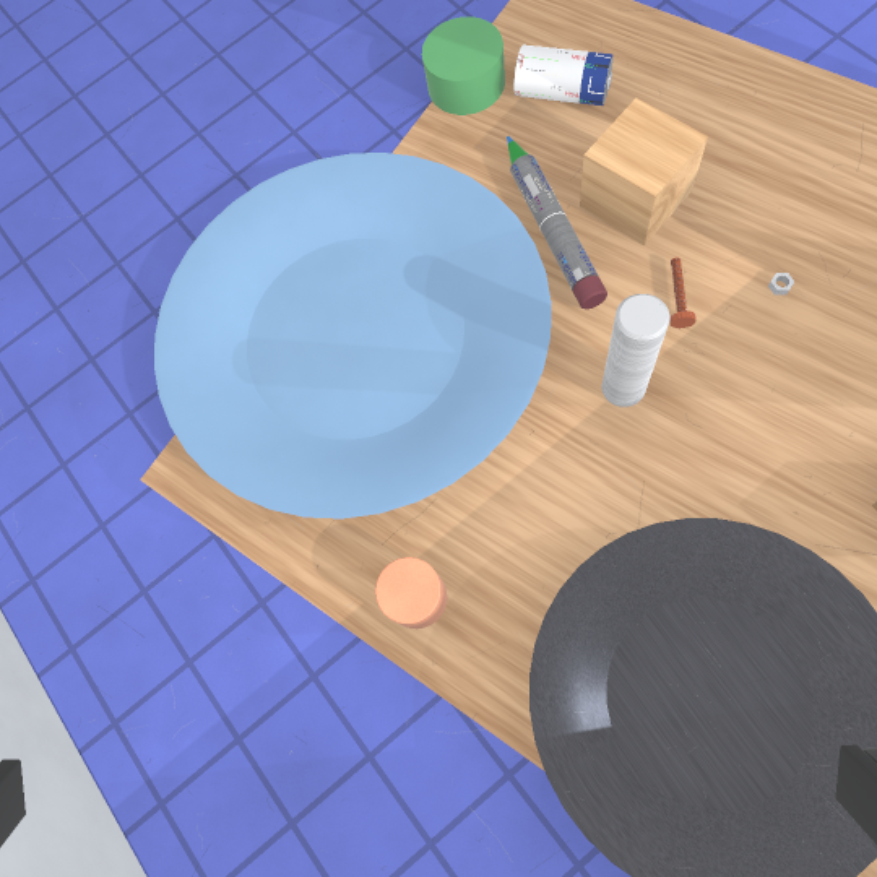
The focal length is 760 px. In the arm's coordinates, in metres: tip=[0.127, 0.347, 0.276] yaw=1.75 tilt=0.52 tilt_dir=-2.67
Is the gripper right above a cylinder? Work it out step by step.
Cylinder: pixel (411, 593)
Going straight down, the gripper lands at: (510, 721)
Gap right in the picture ~ -0.038 m
Gap up in the picture ~ 0.053 m
Picture right, in the arm's axes = (cos(yaw), sin(yaw)) = (cos(1.75), sin(1.75)) = (-0.178, 0.984)
Picture up, in the arm's axes = (-sin(yaw), cos(yaw)) = (-0.984, -0.178)
Move = gap right * picture right + gap up * picture up = -0.038 * (-0.178, 0.984) + 0.053 * (-0.984, -0.178) = (-0.045, -0.047) m
New position = tip + move = (0.127, 0.347) + (-0.045, -0.047) = (0.082, 0.300) m
Distance to move = sqrt((-0.045)**2 + (-0.047)**2) = 0.065 m
Lined up (within 0.02 m)? 0.065 >= 0.02, so no
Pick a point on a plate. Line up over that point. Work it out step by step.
Plate: pixel (715, 702)
Going straight down, the gripper lands at: (510, 721)
Gap right in the picture ~ 0.085 m
Gap up in the picture ~ 0.006 m
Picture right, in the arm's axes = (cos(yaw), sin(yaw)) = (cos(1.75), sin(1.75)) = (-0.178, 0.984)
Picture up, in the arm's axes = (-sin(yaw), cos(yaw)) = (-0.984, -0.178)
Move = gap right * picture right + gap up * picture up = 0.085 * (-0.178, 0.984) + 0.006 * (-0.984, -0.178) = (-0.021, 0.083) m
New position = tip + move = (0.127, 0.347) + (-0.021, 0.083) = (0.106, 0.430) m
Distance to move = sqrt((-0.021)**2 + 0.083**2) = 0.086 m
Lined up to begin with (within 0.02 m)? 0.086 >= 0.02, so no
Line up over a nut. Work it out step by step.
Nut: pixel (785, 280)
Going straight down, the gripper lands at: (510, 721)
Gap right in the picture ~ 0.147 m
Gap up in the picture ~ 0.203 m
Picture right, in the arm's axes = (cos(yaw), sin(yaw)) = (cos(1.75), sin(1.75)) = (-0.178, 0.984)
Picture up, in the arm's axes = (-sin(yaw), cos(yaw)) = (-0.984, -0.178)
Move = gap right * picture right + gap up * picture up = 0.147 * (-0.178, 0.984) + 0.203 * (-0.984, -0.178) = (-0.226, 0.109) m
New position = tip + move = (0.127, 0.347) + (-0.226, 0.109) = (-0.099, 0.456) m
Distance to move = sqrt((-0.226)**2 + 0.109**2) = 0.251 m
Lined up to begin with (within 0.02 m)? 0.251 >= 0.02, so no
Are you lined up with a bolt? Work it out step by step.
Bolt: pixel (682, 314)
Going straight down, the gripper lands at: (510, 721)
Gap right in the picture ~ 0.093 m
Gap up in the picture ~ 0.183 m
Picture right, in the arm's axes = (cos(yaw), sin(yaw)) = (cos(1.75), sin(1.75)) = (-0.178, 0.984)
Picture up, in the arm's axes = (-sin(yaw), cos(yaw)) = (-0.984, -0.178)
Move = gap right * picture right + gap up * picture up = 0.093 * (-0.178, 0.984) + 0.183 * (-0.984, -0.178) = (-0.197, 0.059) m
New position = tip + move = (0.127, 0.347) + (-0.197, 0.059) = (-0.070, 0.406) m
Distance to move = sqrt((-0.197)**2 + 0.059**2) = 0.206 m
Lined up (within 0.02 m)? 0.206 >= 0.02, so no
